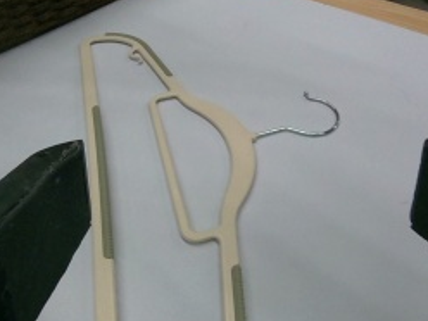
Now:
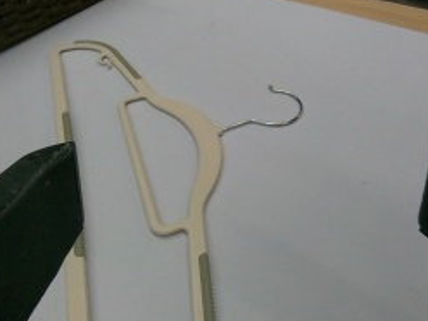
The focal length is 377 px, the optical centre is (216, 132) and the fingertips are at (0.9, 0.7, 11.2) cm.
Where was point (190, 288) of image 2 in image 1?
[221, 300]
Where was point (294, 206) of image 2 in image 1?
[329, 221]
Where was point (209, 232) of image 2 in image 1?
[242, 242]
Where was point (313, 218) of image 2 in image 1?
[348, 236]
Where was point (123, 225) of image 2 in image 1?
[153, 229]
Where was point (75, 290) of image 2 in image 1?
[103, 294]
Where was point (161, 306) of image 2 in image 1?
[191, 317]
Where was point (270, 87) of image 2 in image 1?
[305, 94]
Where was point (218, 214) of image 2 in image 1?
[250, 225]
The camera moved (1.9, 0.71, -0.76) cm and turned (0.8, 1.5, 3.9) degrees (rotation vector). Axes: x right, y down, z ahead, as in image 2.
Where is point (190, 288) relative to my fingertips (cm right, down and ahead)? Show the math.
Same point in image 1: (221, 300)
Lens distortion: small
Corrected for the turn = (221, 300) rotated by (-0.8, -1.5, -3.9) degrees = (223, 306)
Parallax in x = 223 - 190 = 33 px
Pixels from centre = 223 - 216 = 7 px
Depth = (focal length * move right - pixels from centre * move ahead) / parallax = (377 * 1.9 - 7 * (-0.76)) / 33 = (716.3 - (-5.32)) / 33 = 721.62 / 33 = 21.9 cm
Right of the camera = (x - centre x) * depth / focal length = (190 - 216) * 21.9 / 377 = -1.5 cm
Down from the camera = (y - centre y) * depth / focal length = (288 - 132) * 21.9 / 377 = 9.1 cm
From the fingertips = (right, down, depth) - fingertips = (-1.5, 9.1, 21.9) - (0.9, 0.7, 11.2) = (-2.4, 8.4, 10.7) cm
Would the fingertips close on that exact spot? no
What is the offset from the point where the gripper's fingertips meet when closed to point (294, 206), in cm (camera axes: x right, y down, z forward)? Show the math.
Same point in image 1: (329, 221)
Lens distortion: small
Corrected for the turn = (329, 221) rotated by (-0.8, -1.5, -3.9) degrees = (325, 218)
Parallax in x = 325 - 294 = 31 px
Pixels from centre = 325 - 216 = 109 px
Depth = (focal length * move right - pixels from centre * move ahead) / parallax = (377 * 1.9 - 109 * (-0.76)) / 31 = (716.3 - (-82.84)) / 31 = 799.14 / 31 = 25.8 cm
Right of the camera = (x - centre x) * depth / focal length = (294 - 216) * 25.8 / 377 = 5.3 cm
Down from the camera = (y - centre y) * depth / focal length = (206 - 132) * 25.8 / 377 = 5.1 cm
From the fingertips = (right, down, depth) - fingertips = (5.3, 5.1, 25.8) - (0.9, 0.7, 11.2) = (4.4, 4.4, 14.6) cm
Would the fingertips close on that exact spot? no
